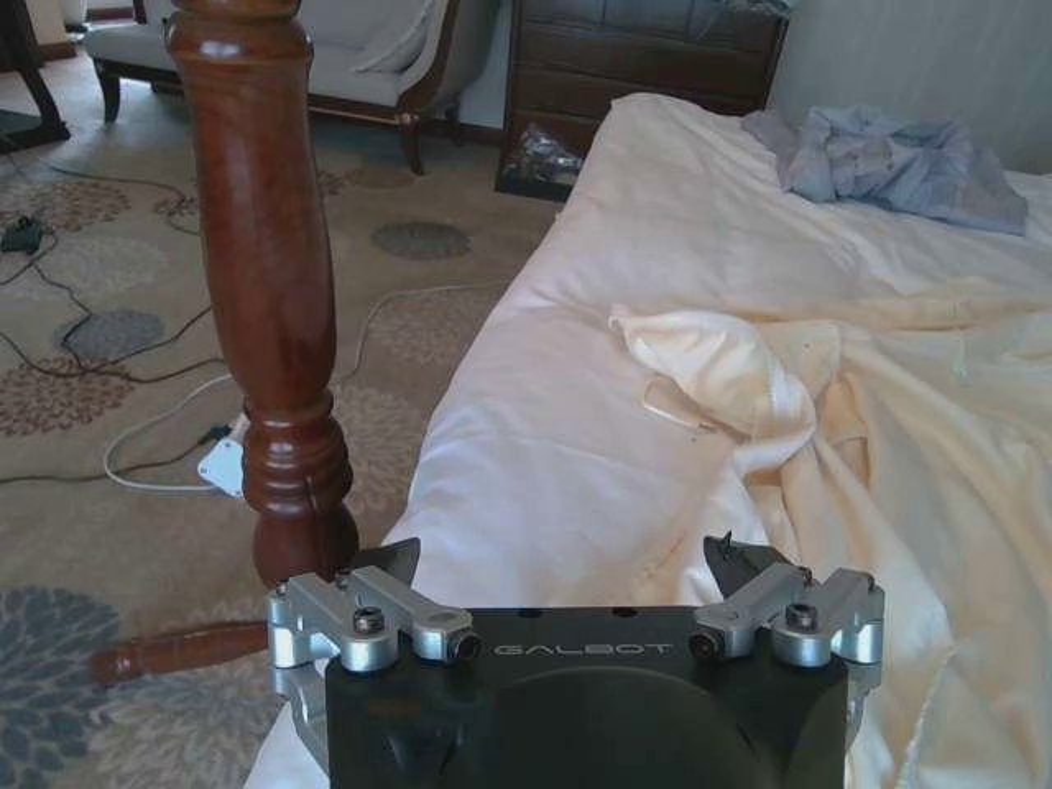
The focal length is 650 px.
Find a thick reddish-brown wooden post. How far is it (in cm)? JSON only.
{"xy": [239, 50], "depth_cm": 39.8}
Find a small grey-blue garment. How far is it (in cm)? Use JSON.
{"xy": [872, 156], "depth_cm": 103.2}
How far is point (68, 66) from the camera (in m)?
3.881
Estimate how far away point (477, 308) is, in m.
1.942
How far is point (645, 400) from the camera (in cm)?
48.8
